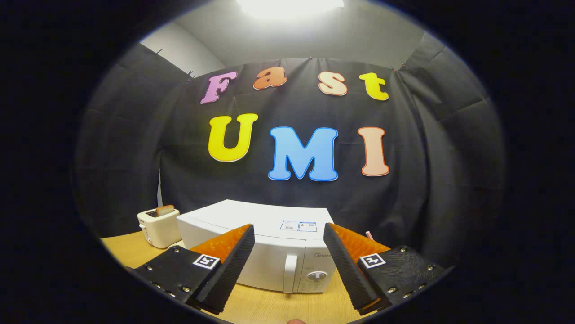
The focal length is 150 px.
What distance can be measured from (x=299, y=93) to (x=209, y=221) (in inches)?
32.89

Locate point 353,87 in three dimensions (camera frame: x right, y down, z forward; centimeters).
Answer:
(39.2, -57.5, 73.6)

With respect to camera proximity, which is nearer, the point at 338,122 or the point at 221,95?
the point at 338,122

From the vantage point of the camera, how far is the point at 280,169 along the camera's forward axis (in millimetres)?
731

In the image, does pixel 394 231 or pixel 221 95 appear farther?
pixel 221 95

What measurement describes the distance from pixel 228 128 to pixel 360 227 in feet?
3.13

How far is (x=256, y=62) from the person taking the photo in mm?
857

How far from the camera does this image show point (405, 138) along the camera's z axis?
23.98 inches

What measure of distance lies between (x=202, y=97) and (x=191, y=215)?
1.02 metres

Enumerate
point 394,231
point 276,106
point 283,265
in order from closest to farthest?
1. point 283,265
2. point 394,231
3. point 276,106

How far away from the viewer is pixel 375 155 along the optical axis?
2.182 feet

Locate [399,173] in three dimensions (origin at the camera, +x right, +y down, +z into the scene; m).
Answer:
(0.557, 0.034, 0.609)

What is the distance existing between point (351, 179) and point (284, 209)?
0.40m

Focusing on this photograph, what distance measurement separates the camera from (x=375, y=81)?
71.6cm

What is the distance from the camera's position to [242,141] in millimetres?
771

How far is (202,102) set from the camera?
2.783 ft

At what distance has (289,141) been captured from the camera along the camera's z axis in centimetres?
73.9
